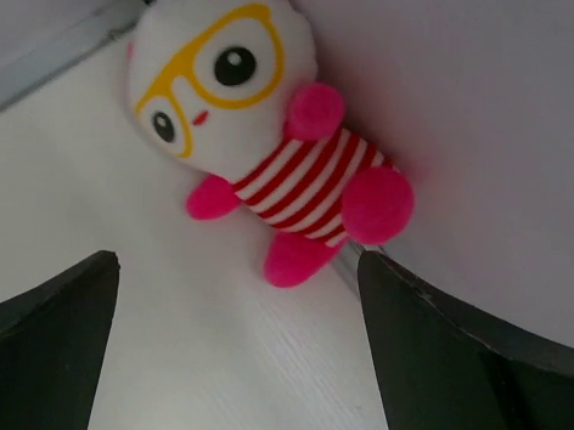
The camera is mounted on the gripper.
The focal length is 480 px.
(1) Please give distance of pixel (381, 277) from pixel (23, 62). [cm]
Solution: 30.4 centimetres
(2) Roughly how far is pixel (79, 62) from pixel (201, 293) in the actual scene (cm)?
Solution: 18.9 centimetres
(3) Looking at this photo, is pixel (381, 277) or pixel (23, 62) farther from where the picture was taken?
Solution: pixel (23, 62)
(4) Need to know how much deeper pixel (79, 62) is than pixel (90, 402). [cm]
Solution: 21.0 centimetres
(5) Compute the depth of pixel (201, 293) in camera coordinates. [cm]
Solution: 32.5 centimetres
